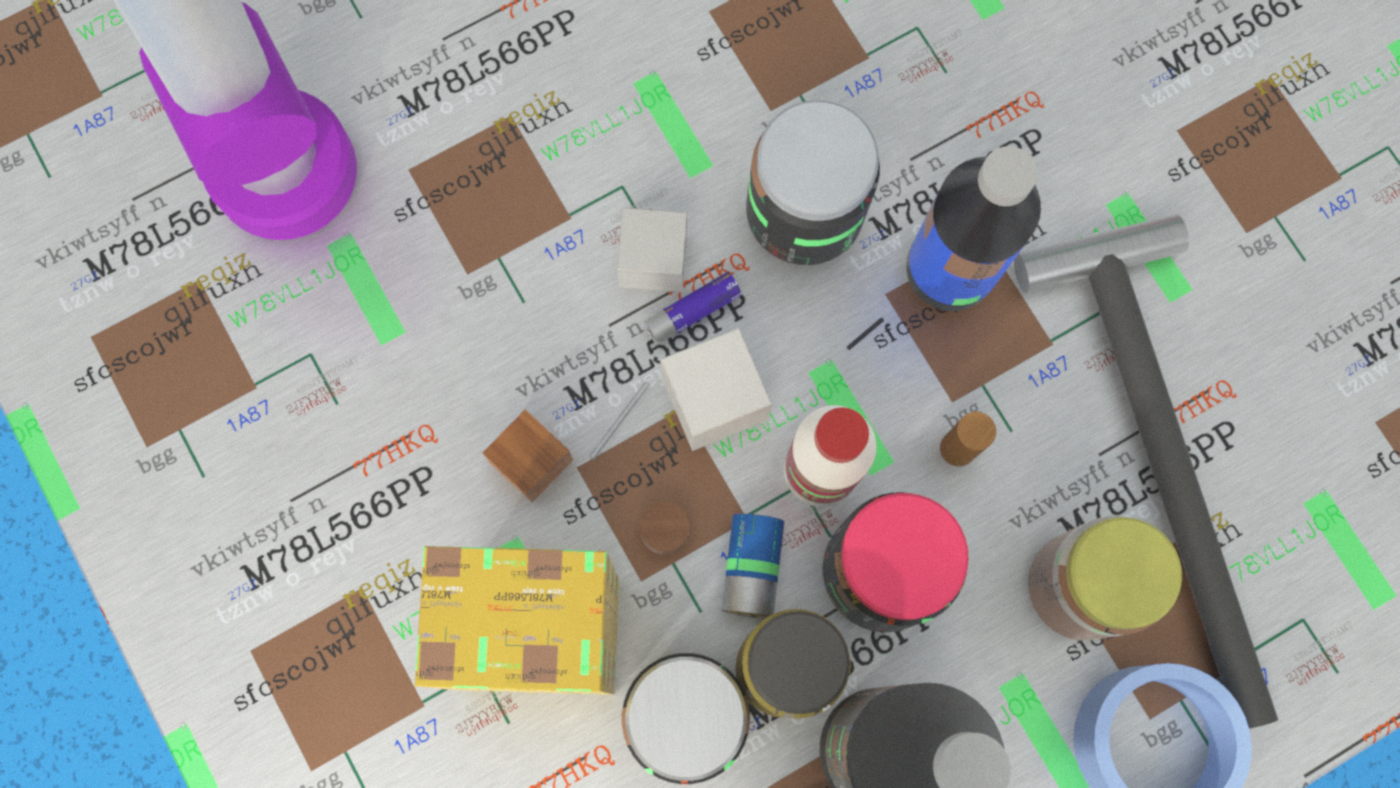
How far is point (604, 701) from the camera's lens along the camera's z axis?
92.2 centimetres

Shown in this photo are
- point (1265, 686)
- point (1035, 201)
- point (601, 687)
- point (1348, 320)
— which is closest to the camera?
point (601, 687)

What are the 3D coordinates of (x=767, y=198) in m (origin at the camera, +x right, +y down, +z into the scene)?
(0.041, -0.120, 0.904)

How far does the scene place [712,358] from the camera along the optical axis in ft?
3.000

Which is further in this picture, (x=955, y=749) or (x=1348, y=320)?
(x=1348, y=320)

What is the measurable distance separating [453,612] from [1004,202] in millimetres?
371

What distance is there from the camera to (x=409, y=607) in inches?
36.70

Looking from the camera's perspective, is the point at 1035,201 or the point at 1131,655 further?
the point at 1131,655

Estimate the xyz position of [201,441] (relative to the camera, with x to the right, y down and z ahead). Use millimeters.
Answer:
(-322, 31, 952)

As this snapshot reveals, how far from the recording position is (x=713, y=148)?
999 mm

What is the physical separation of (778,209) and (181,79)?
0.349 metres

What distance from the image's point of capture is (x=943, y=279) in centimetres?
92.2

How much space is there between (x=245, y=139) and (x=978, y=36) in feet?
1.629

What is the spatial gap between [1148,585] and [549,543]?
36.6cm

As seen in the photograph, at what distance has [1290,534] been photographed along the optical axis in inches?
37.40

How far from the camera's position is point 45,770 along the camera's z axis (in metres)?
1.809

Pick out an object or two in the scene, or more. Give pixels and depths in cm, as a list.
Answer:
- jar [812,182]: 88.8 cm
- bottle [829,455]: 82.5 cm

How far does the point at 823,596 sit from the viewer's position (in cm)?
93.7
